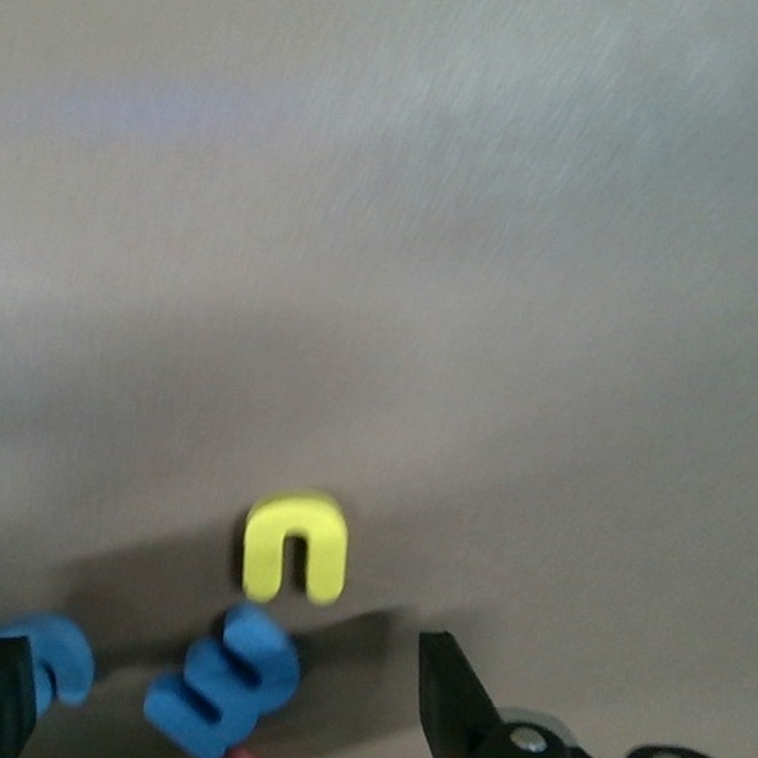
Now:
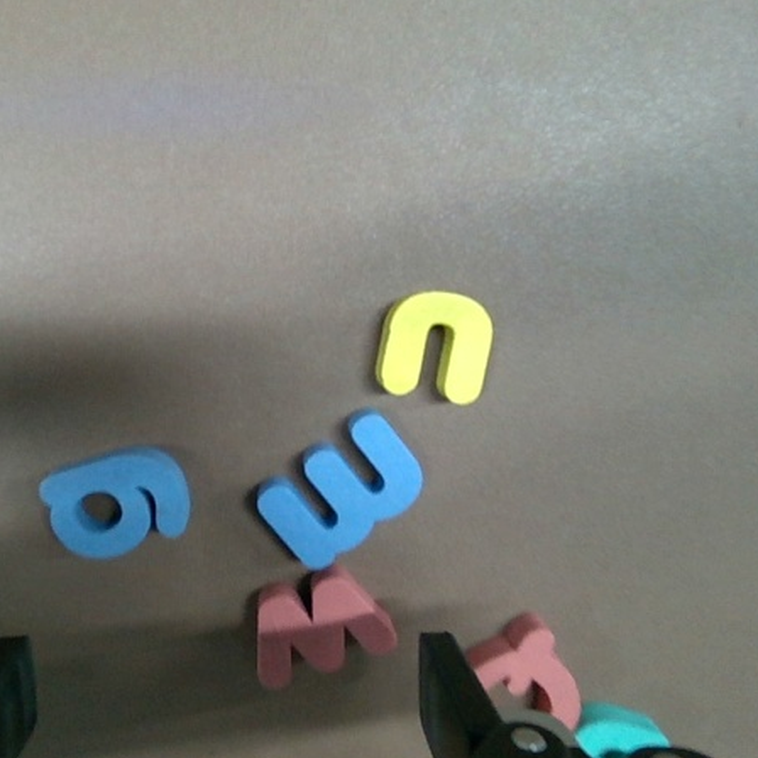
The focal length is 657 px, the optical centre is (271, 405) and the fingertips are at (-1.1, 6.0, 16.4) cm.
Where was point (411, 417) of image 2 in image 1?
[281, 611]
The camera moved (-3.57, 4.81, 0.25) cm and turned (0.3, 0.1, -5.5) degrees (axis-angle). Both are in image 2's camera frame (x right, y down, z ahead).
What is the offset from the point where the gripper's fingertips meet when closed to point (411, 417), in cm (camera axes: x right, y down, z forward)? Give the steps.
In image 1: (281, 611)
Lens distortion: small
With the camera's turn undone = (281, 611) rotated by (-0.3, -0.1, 5.5) degrees = (260, 615)
Parallax in y = 615 - 417 = 198 px
Pixels from centre = 615 - 405 = 210 px
Depth = (focal length × move down - pixels from centre × move ahead) / parallax = (657 × 4.81 - 210 × 0.25) / 198 = (3160.17 - 52.5) / 198 = 3107.67 / 198 = 15.7 cm
Right of the camera = (x - centre x) × depth / focal length = (411 - 271) × 15.7 / 657 = 3.3 cm
Down from the camera = (y - centre y) × depth / focal length = (417 - 405) × 15.7 / 657 = 0.3 cm
Offset = (right, down, depth) - fingertips = (3.3, 0.3, 15.7) - (-1.1, 6.0, 16.4) = (4.4, -5.7, -0.7) cm
Between the fingers? no
